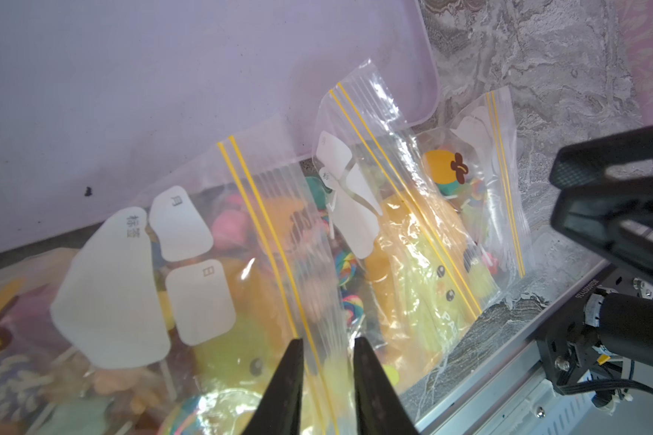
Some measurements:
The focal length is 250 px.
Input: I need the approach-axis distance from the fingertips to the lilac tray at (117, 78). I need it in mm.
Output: roughly 99mm
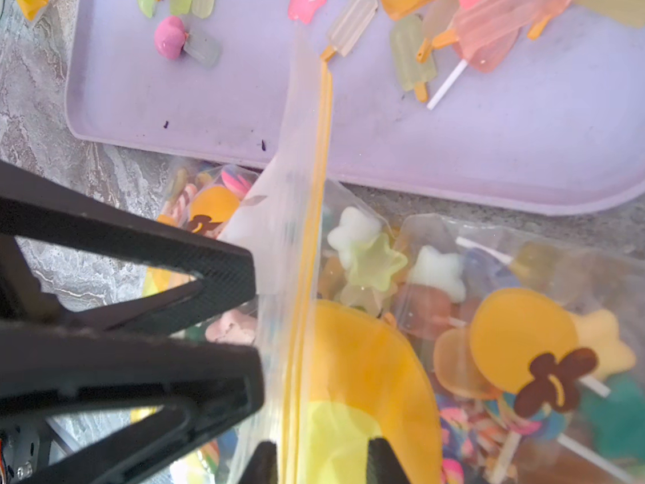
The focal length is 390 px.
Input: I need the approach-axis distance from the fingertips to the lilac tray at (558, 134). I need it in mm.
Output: roughly 74mm
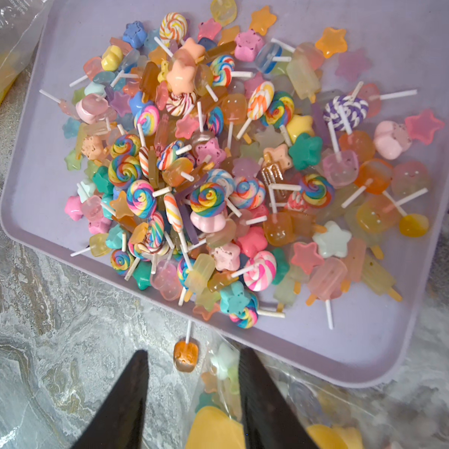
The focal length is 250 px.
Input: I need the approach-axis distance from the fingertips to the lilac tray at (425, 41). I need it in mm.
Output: roughly 144mm
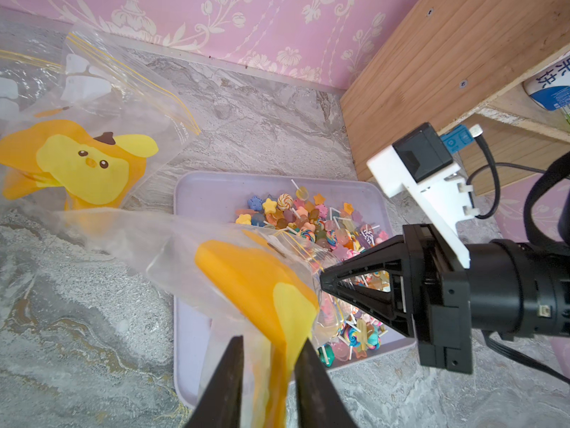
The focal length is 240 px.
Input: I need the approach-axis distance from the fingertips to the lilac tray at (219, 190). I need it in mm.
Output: roughly 268mm
